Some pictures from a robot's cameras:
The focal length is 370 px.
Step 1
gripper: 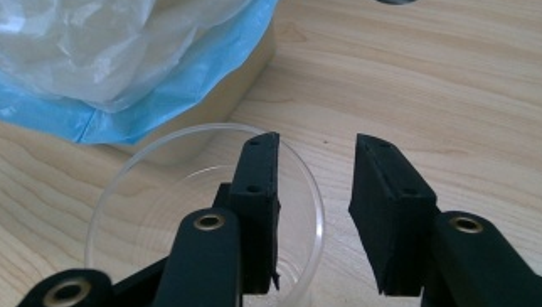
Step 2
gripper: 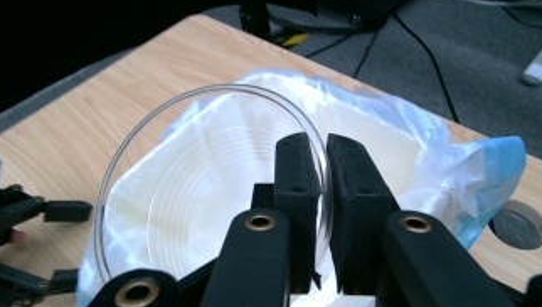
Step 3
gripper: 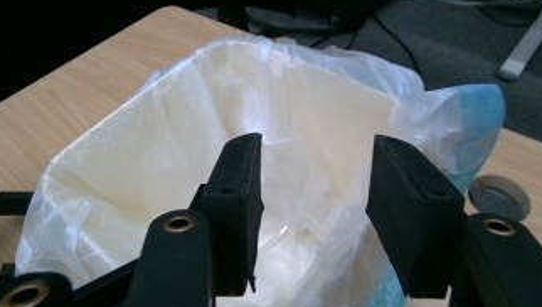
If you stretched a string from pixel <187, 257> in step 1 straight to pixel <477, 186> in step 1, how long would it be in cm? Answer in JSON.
{"estimate_cm": 18.6}
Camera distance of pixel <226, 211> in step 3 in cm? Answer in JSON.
{"estimate_cm": 7.3}
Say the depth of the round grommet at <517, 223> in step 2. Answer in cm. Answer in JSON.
{"estimate_cm": 32.4}
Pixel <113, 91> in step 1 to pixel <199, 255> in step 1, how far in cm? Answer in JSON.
{"estimate_cm": 10.0}
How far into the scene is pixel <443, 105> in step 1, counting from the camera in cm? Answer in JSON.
{"estimate_cm": 23.1}
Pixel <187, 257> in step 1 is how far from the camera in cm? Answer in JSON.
{"estimate_cm": 6.2}
